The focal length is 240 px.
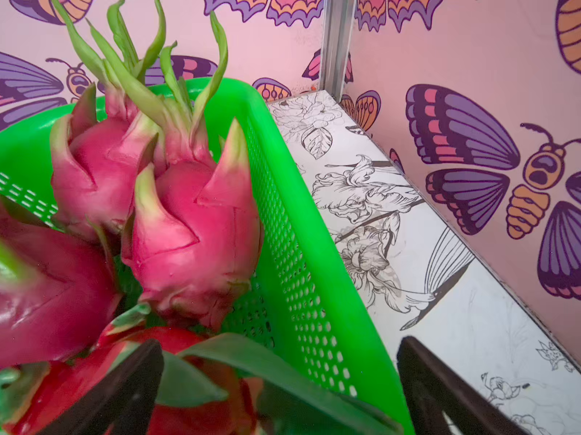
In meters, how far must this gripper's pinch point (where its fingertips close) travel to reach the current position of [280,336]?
0.118

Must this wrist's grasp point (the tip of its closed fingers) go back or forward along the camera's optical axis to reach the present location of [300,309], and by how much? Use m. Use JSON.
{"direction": "forward", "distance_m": 0.085}

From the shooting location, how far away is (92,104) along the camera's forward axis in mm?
225

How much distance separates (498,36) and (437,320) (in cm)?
22.4

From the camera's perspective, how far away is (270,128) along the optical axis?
220 mm

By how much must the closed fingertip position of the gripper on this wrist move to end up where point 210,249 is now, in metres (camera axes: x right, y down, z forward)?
(-0.051, -0.029, 0.069)

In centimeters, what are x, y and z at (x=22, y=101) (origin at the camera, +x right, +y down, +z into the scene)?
(-37.8, -15.2, 32.2)

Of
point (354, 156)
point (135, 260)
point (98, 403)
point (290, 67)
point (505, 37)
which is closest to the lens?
point (98, 403)

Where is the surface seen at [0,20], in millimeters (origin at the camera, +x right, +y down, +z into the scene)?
(-341, -215, 265)

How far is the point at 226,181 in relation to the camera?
0.178 meters

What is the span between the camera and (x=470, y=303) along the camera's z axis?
8.88 inches

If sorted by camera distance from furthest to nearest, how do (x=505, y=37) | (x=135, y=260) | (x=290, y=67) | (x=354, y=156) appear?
(x=290, y=67) > (x=354, y=156) > (x=505, y=37) > (x=135, y=260)

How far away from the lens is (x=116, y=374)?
0.073 m

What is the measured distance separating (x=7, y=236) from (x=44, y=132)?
0.529 ft

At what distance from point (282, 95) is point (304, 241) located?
1.238 ft

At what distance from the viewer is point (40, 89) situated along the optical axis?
1.051ft

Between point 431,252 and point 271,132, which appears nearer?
point 271,132

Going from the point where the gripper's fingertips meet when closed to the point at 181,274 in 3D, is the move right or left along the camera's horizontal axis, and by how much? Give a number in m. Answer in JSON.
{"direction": "left", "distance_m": 0.069}

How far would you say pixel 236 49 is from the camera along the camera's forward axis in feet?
1.238

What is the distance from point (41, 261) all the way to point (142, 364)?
0.413 feet

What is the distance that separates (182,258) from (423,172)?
318 millimetres

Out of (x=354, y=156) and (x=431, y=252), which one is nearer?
(x=431, y=252)

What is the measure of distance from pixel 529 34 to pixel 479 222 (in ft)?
0.544

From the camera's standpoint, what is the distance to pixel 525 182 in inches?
8.90

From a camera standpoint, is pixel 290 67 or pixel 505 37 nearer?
pixel 505 37

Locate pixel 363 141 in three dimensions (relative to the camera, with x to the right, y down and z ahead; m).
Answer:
(0.102, -0.101, 0.350)

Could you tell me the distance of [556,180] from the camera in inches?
8.08
